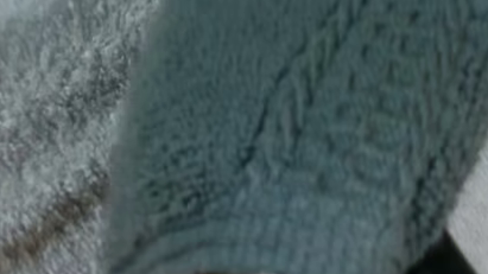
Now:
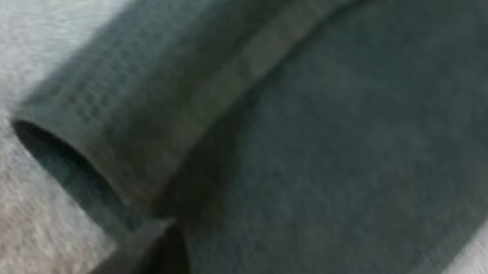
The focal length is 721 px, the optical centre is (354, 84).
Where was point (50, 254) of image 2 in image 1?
out of view
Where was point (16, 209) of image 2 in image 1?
out of view
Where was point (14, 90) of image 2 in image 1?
out of view
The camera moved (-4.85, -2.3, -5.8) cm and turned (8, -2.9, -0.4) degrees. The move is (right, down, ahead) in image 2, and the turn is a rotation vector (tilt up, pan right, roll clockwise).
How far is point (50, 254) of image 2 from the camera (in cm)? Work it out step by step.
Match in image 1: out of view, so can't triangulate
Estimated depth: about 30.9 cm
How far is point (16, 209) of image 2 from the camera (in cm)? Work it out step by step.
Match in image 1: out of view, so can't triangulate
Estimated depth: about 30.8 cm
